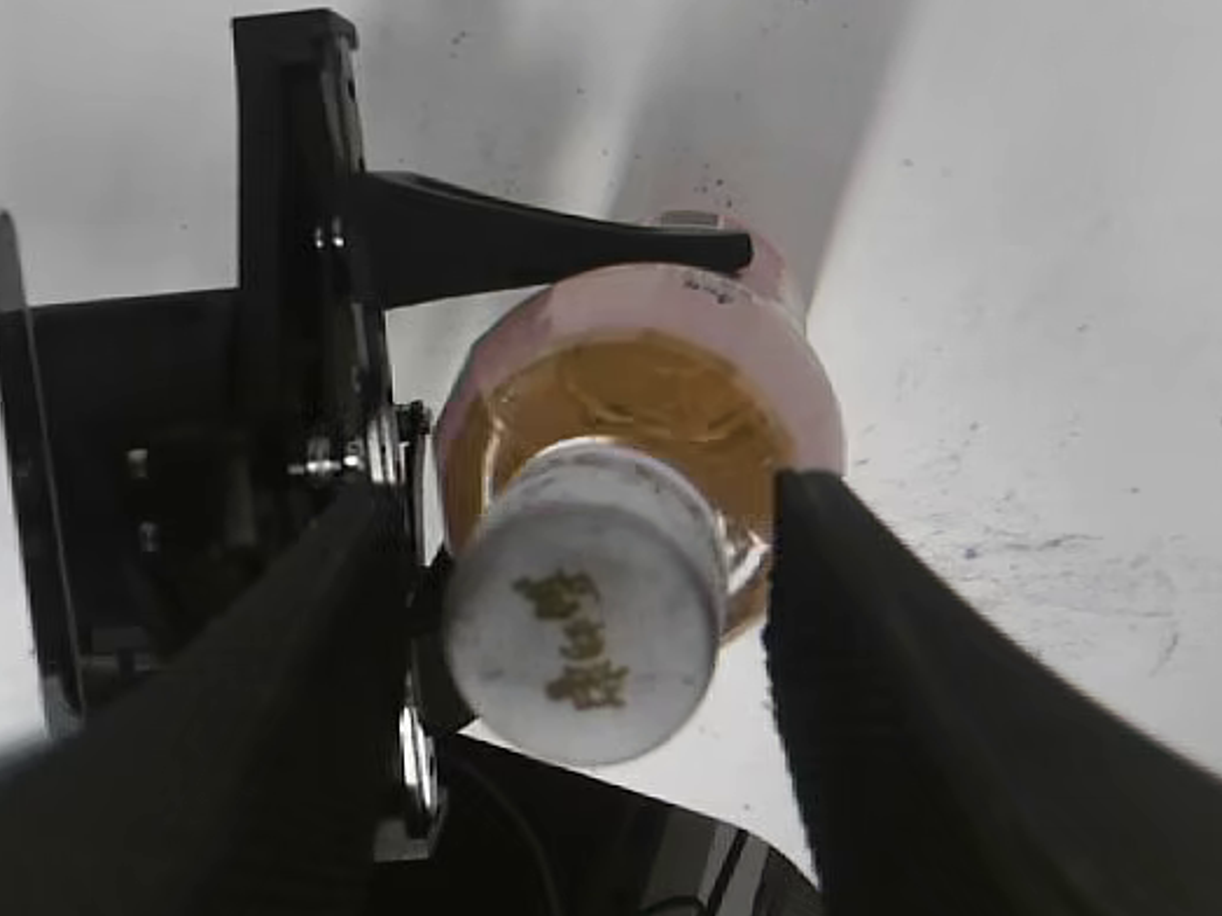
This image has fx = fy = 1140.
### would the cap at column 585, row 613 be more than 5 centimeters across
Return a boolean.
false

